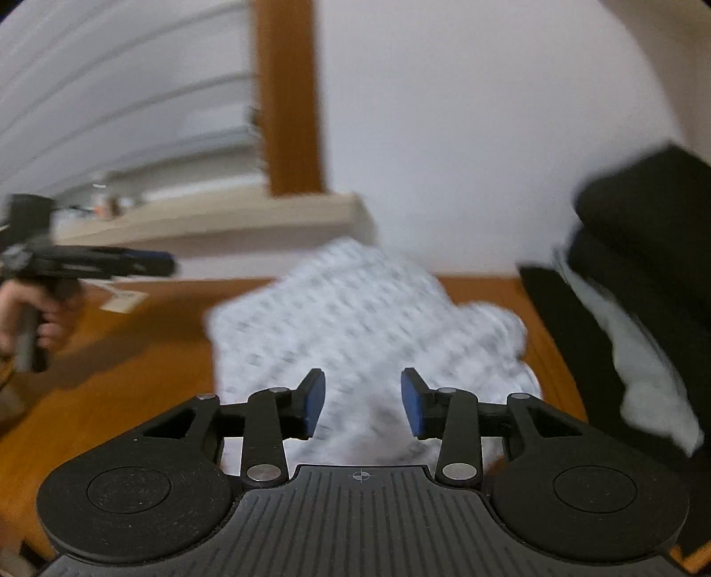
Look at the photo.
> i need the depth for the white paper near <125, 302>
40.6 centimetres or so.
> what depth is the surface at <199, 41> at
Looks like 34.9 centimetres.
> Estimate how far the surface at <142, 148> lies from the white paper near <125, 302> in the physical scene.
roughly 25.8 centimetres
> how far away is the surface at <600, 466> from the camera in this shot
About 4.7 centimetres from the camera.
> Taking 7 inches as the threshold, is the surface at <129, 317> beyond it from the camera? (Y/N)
Y
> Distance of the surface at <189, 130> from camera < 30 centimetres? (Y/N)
N
